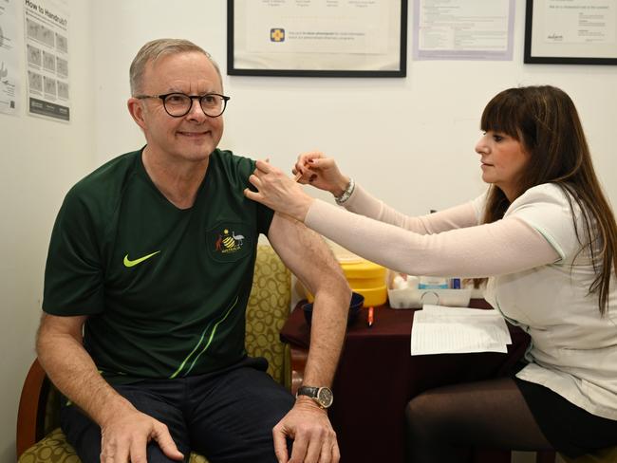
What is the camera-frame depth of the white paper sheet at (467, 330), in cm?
161.7
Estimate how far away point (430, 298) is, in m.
1.939
